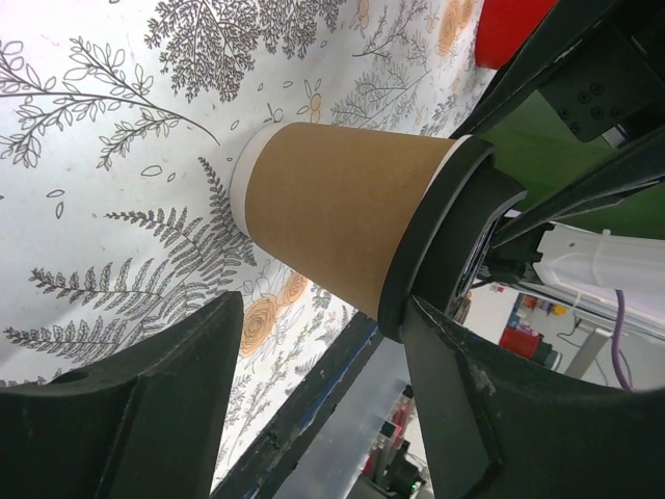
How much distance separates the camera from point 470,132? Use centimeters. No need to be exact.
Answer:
19 cm or so.
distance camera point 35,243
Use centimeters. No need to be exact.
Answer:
12 cm from the camera.
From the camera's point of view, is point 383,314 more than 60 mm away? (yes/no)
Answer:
Yes.
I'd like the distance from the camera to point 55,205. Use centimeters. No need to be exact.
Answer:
Its depth is about 12 cm.
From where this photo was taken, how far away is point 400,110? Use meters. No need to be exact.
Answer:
That's 0.32 m.
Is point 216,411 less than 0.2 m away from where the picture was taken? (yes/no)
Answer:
Yes.
